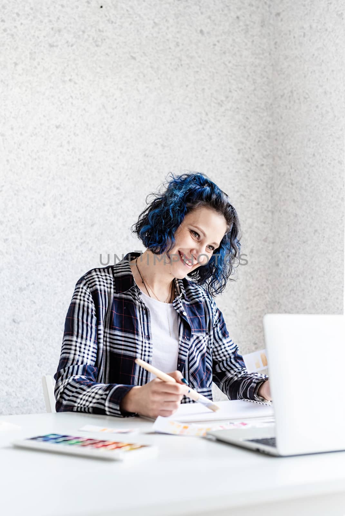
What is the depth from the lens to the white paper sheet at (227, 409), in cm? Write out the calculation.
Edges: (170, 417), (273, 410)
Actual size across the view ≈ 22.1 cm
Size in the image = √((273 − 170)² + (417 − 410)²) = 103 px
Focal length ≈ 530 px
Depth = focal length × actual size ÷ size in the image = 530 × 22.1 ÷ 103 = 113.7 cm
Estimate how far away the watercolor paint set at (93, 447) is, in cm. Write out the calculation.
Edges: (21, 440), (150, 455)
Actual size across the view ≈ 19.9 cm
Size in the image = √((150 − 21)² + (455 − 440)²) = 130 px
Depth = focal length × actual size ÷ size in the image = 530 × 19.9 ÷ 130 = 81.1 cm
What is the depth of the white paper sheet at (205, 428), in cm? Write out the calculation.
Edges: (153, 424), (273, 424)
Actual size across the view ≈ 22.3 cm
Size in the image = 273 − 153 = 120 px
Depth = focal length × actual size ÷ size in the image = 530 × 22.3 ÷ 120 = 98.5 cm
